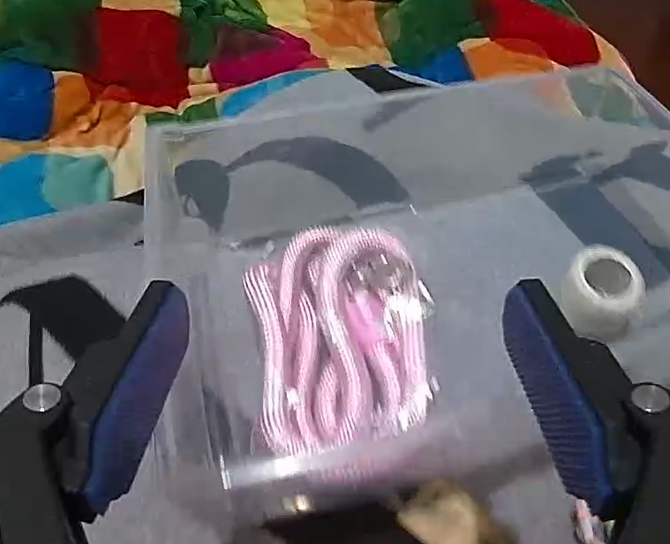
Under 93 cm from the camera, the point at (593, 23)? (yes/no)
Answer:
no
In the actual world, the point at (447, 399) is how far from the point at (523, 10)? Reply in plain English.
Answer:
About 58.7 cm apart.
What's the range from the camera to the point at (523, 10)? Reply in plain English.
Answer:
That's 61.6 cm.
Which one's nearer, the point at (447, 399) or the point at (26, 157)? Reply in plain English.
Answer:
The point at (447, 399) is nearer.
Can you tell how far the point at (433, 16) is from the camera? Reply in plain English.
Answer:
Somewhere near 64.8 cm.
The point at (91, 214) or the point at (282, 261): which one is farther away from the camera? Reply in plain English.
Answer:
The point at (91, 214) is further away.
